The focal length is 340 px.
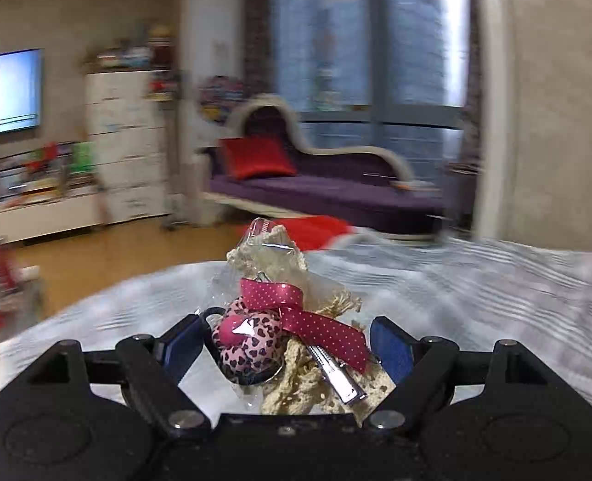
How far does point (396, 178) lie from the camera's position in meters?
1.76

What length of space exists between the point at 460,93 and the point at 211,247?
5.503 ft

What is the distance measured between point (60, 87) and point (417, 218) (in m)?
2.79

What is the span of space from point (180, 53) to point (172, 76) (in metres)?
0.21

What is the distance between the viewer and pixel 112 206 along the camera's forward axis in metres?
2.35

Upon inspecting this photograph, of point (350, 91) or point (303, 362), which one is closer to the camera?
point (303, 362)

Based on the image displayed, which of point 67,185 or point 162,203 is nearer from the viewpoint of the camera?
point 67,185

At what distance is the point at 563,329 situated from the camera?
1.154ft

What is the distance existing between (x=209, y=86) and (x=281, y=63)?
2.023ft

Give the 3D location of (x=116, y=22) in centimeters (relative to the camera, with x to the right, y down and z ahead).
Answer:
(-152.2, -185.9, 219.2)

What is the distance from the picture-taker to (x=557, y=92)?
52.9 centimetres

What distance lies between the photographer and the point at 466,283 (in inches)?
19.68

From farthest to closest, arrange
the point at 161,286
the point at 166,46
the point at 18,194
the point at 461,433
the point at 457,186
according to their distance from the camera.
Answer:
the point at 166,46 → the point at 18,194 → the point at 457,186 → the point at 161,286 → the point at 461,433

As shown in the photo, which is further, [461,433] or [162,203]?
[162,203]

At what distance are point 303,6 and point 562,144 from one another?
2.26m

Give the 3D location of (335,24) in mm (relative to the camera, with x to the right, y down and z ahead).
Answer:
(278, -1464, 1987)

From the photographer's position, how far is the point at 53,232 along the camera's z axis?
201.4 cm

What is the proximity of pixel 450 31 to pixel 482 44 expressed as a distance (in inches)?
46.97

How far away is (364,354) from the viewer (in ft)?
0.38

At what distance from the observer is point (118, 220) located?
2404 millimetres

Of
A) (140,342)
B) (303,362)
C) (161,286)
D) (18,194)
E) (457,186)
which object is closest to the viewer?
(140,342)

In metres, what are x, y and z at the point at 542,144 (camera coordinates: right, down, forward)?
(0.545, -0.208, 0.593)

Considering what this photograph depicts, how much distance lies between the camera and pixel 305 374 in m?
0.12
